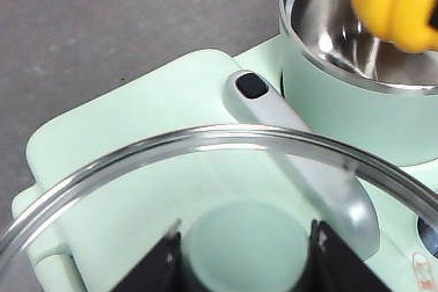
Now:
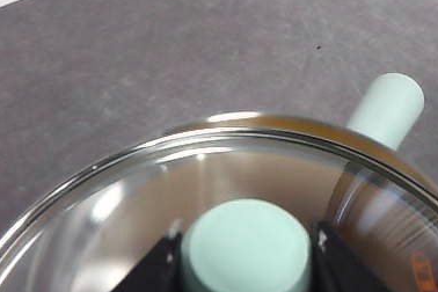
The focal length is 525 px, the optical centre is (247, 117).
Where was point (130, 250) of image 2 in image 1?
out of view
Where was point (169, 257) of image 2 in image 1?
on the gripper
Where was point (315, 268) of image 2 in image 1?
on the gripper
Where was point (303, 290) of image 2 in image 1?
moved
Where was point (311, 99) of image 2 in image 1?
out of view
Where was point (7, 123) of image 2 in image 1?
out of view
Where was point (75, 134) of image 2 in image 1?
out of view
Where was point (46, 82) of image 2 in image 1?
out of view
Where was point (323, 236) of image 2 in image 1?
on the gripper
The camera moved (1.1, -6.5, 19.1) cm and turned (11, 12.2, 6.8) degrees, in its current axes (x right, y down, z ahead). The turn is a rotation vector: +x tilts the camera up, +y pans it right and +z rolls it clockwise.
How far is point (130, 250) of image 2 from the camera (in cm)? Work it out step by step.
Match in image 1: out of view, so can't triangulate
Depth by eye ≈ 16.8 cm
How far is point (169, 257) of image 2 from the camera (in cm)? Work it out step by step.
Match in image 1: it moves with the camera, so can't triangulate
Depth by eye ≈ 10.3 cm
